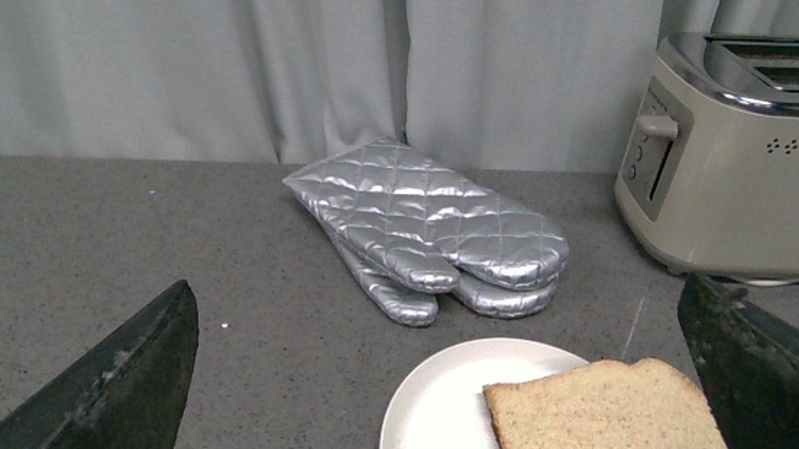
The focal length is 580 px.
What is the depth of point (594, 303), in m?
0.508
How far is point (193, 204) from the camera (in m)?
0.620
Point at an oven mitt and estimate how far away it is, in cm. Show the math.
Pixel: (411, 219)
Edge pixels: (302, 168), (550, 296)
Span in the image = sqrt((550 - 302)^2 + (296 - 168)^2) = 279 px
Real span ≈ 28.0 cm
Distance = focal length * real span / span in the image = 580 * 28.0 / 279 = 58.2 cm
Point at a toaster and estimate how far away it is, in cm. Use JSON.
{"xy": [730, 175], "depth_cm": 46.1}
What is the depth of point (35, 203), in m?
0.613
